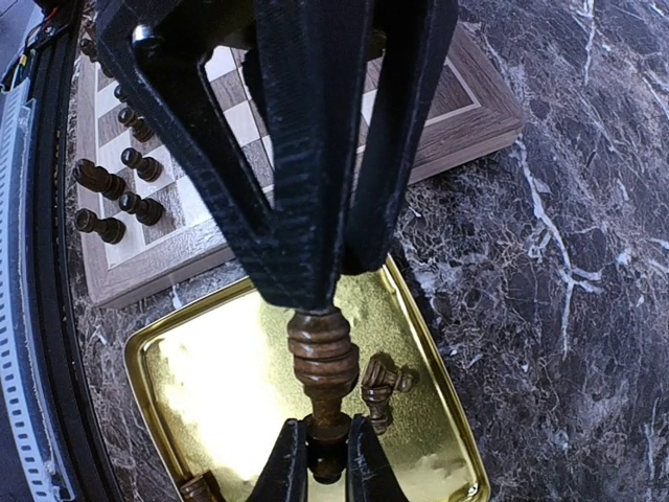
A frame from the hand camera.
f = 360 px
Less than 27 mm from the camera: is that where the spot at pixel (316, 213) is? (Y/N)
N

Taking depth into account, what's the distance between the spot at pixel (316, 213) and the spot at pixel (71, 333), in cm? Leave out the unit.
25.8

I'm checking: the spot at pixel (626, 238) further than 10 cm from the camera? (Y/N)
Y

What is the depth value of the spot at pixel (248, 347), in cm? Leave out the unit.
19.7

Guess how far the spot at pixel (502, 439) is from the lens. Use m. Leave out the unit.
0.167

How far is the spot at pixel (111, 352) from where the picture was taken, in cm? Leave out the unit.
21.3

